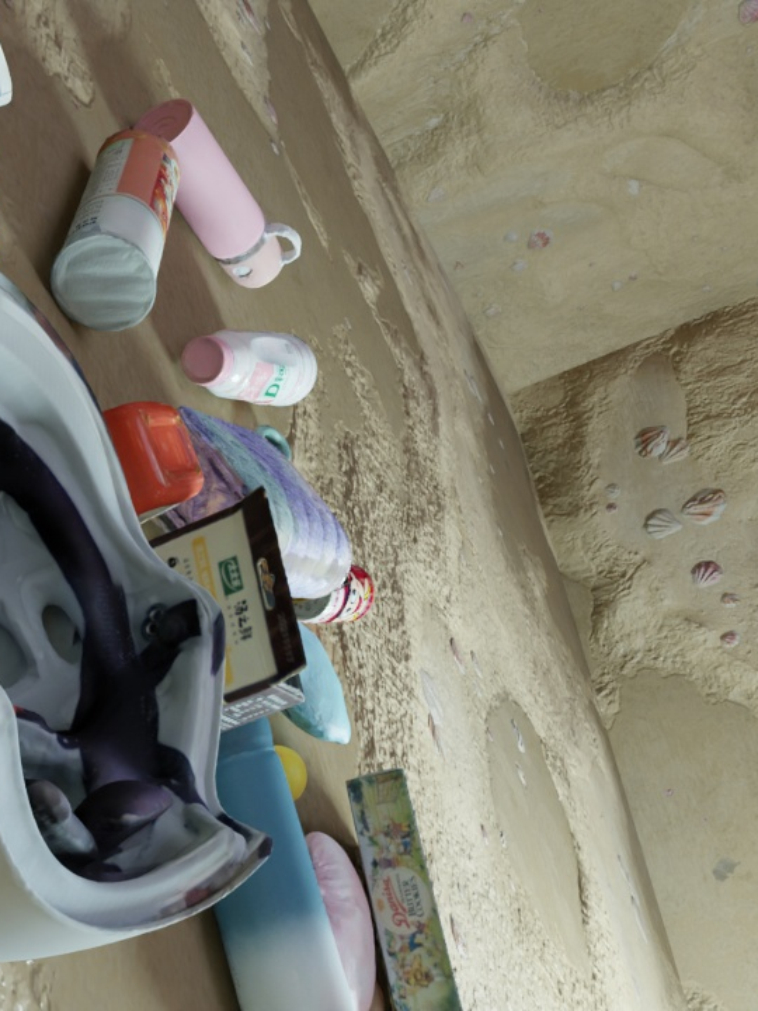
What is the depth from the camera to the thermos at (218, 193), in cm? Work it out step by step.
Edge pixels: (144, 113), (277, 276)
Actual size parallel to the image plane ≈ 19.9 cm
Size in the image = √((277 − 144)² + (276 − 113)²) = 210 px
Focal length ≈ 1290 px
Distance from the camera = focal length × actual size ÷ size in the image = 1290 × 19.9 ÷ 210 = 122.2 cm
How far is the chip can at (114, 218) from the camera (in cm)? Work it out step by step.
Edge pixels: (152, 135), (87, 328)
Actual size parallel to the image plane ≈ 14.9 cm
Size in the image = √((152 − 87)² + (328 − 135)²) = 204 px
Distance from the camera = focal length × actual size ÷ size in the image = 1290 × 14.9 ÷ 204 = 94.2 cm
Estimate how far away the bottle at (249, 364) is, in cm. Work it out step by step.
Edge pixels: (181, 362), (318, 373)
Actual size parallel to the image plane ≈ 12.0 cm
Size in the image = √((318 − 181)² + (373 − 362)²) = 137 px
Distance from the camera = focal length × actual size ÷ size in the image = 1290 × 12.0 ÷ 137 = 113.0 cm
